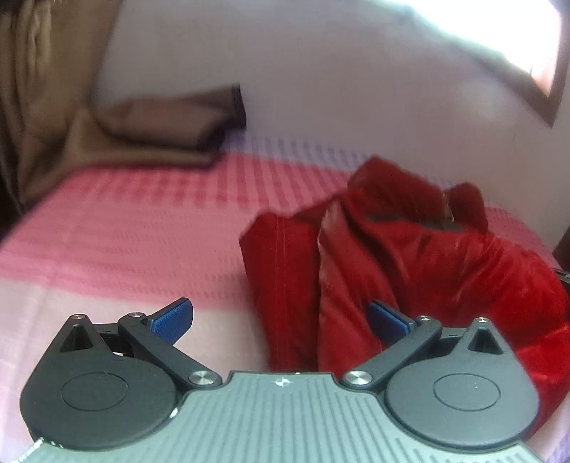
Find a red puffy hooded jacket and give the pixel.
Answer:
[410,257]

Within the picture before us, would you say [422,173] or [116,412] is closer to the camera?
[116,412]

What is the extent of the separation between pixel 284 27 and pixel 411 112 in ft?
1.00

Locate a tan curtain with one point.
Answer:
(39, 89)

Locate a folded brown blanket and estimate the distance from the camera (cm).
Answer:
(160, 128), 32.4 cm

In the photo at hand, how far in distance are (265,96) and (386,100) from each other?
0.24 metres

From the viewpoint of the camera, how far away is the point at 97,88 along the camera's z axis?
39.2cm

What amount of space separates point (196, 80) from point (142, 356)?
493 millimetres

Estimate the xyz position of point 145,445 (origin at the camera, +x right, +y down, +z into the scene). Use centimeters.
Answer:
(-2.6, 4.0, 3.4)

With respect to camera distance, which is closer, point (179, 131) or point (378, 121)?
point (179, 131)

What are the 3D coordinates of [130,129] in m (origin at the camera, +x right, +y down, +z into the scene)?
(-0.228, -0.167, 0.329)

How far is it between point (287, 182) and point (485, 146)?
544mm

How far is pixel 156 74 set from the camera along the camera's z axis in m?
0.40

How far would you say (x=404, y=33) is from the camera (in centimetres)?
34.8

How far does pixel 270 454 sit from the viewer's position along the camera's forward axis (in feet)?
0.12

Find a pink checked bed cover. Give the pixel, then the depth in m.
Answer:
(141, 220), 0.258 m

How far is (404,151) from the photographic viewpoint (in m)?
0.50

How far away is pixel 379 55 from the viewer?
1.254ft

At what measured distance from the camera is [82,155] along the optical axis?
27.6cm

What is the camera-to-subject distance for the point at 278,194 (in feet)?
1.13

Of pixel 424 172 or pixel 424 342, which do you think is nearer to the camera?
pixel 424 342
